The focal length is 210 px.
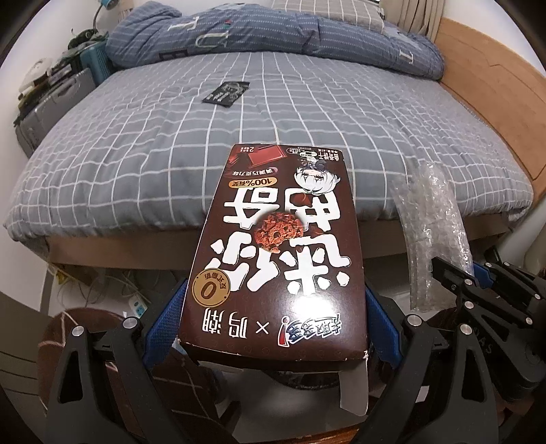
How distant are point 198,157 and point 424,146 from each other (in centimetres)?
39.5

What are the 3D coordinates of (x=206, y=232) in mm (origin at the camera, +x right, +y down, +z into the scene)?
(-36, 4, 115)

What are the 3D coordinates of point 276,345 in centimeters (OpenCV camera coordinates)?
(0.2, 5.2, 8.0)

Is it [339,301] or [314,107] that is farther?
[314,107]

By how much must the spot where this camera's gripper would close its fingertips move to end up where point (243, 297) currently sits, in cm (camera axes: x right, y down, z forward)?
(-1.3, -0.1, -3.7)

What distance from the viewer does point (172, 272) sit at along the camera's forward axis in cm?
68.8

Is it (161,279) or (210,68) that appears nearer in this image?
(210,68)

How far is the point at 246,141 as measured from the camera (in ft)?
0.855

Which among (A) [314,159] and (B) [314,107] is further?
(B) [314,107]

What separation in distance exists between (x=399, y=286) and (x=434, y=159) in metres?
0.562

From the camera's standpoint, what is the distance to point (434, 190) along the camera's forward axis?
0.150 metres

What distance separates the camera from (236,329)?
0.085 meters

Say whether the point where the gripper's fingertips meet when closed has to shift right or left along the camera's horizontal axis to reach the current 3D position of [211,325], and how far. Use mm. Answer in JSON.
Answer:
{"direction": "left", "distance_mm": 27}

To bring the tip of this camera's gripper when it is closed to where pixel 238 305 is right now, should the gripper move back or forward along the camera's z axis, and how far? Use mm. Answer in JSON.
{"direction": "back", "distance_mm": 39}

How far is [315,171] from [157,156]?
0.717ft

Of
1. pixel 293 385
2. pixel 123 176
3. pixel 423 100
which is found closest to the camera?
pixel 123 176

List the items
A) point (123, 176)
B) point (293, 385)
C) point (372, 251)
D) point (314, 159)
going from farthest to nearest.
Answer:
point (372, 251), point (293, 385), point (123, 176), point (314, 159)

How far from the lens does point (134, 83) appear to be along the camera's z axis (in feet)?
1.619

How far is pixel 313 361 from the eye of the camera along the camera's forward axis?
0.075 meters

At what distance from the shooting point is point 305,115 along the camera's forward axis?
31.7cm

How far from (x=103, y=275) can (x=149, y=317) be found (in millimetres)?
878

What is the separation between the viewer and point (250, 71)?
483mm

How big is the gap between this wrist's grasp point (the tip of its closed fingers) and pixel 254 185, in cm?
6.1

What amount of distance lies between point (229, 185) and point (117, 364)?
11.9 cm

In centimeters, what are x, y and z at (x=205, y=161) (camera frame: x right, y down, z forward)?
(-8.1, -7.9, 24.4)

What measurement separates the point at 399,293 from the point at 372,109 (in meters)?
0.651

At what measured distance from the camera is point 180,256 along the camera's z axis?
0.383 metres
